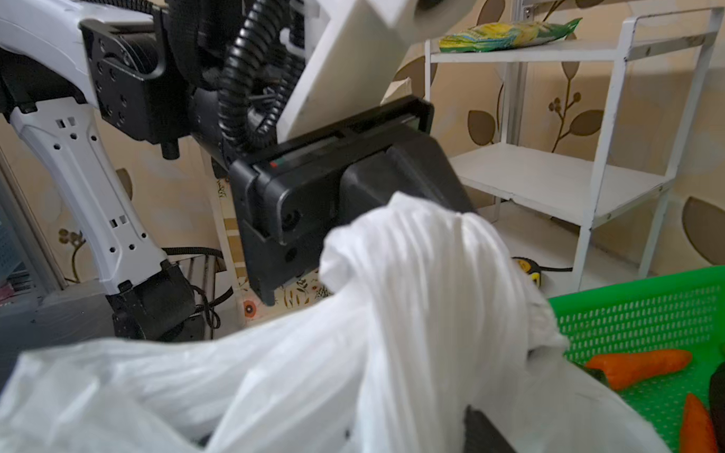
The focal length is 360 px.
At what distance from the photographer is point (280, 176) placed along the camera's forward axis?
11.8 centimetres

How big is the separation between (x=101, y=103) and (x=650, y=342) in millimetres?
588

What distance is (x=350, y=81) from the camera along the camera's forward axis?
0.124m

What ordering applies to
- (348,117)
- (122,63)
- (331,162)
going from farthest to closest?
1. (122,63)
2. (348,117)
3. (331,162)

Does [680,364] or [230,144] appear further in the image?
[680,364]

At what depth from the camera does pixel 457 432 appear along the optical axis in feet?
0.252

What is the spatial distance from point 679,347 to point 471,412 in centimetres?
52.4

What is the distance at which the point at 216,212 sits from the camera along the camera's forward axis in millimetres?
480

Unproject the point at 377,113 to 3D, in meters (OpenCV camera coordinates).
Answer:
(0.006, -0.046, 0.155)

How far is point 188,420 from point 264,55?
0.348ft

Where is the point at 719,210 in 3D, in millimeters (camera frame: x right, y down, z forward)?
(515, -21, 530)

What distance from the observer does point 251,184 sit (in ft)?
0.387

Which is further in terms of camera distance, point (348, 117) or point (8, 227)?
point (8, 227)

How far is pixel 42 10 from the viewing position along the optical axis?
0.242 m

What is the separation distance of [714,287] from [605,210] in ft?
0.494

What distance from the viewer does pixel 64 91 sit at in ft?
1.156

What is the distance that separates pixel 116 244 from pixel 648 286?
0.598m

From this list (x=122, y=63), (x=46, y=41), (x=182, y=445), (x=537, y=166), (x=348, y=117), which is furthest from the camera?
(x=537, y=166)

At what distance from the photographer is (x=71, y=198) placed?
355 mm

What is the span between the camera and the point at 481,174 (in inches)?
23.38

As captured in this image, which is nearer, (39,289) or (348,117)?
(348,117)

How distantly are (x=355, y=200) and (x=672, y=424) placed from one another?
17.84 inches

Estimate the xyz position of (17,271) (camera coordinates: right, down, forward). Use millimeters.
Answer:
(-675, 82, 671)
